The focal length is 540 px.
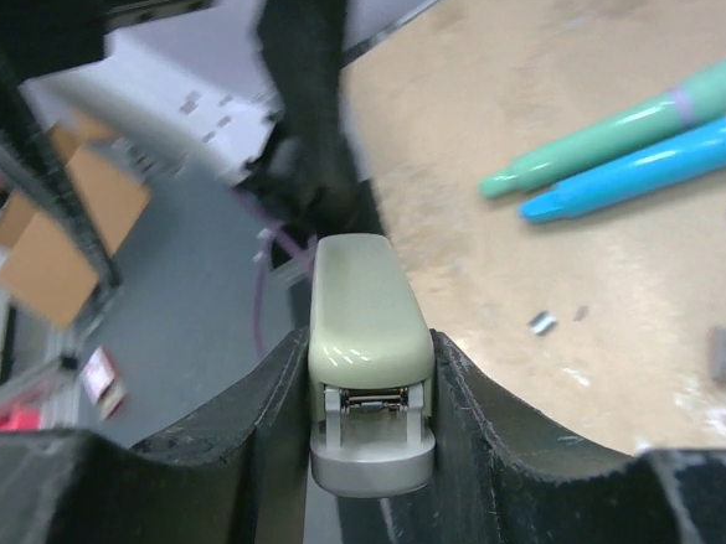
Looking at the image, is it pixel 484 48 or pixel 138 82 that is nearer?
pixel 138 82

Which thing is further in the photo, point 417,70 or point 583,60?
point 417,70

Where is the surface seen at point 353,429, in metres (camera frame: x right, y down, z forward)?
(-0.002, 0.034, 0.115)

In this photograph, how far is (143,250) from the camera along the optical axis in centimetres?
78.8

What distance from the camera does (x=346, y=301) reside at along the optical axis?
0.134 meters

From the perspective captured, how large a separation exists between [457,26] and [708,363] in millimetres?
450

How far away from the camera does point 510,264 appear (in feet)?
1.543

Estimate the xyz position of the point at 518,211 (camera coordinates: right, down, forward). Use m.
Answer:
(0.141, -0.055, 0.486)

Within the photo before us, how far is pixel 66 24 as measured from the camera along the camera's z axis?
171 millimetres

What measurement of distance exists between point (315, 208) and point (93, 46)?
1.132ft

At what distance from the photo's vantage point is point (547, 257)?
0.453 metres

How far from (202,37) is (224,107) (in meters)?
0.315

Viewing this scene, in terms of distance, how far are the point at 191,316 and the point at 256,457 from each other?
2.069 feet

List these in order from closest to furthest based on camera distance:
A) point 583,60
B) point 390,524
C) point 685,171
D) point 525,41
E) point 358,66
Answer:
point 685,171
point 390,524
point 583,60
point 525,41
point 358,66

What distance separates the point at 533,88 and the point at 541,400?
305 mm

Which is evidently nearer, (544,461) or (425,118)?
(544,461)

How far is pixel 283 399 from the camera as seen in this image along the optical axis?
92mm

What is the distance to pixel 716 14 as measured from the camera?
0.450 meters

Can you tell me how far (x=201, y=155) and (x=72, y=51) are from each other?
27.3 cm

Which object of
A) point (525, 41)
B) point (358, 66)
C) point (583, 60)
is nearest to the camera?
point (583, 60)

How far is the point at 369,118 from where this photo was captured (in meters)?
0.643

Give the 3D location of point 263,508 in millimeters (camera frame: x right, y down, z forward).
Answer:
(-13, 32, 73)

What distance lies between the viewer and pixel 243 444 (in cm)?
6.8
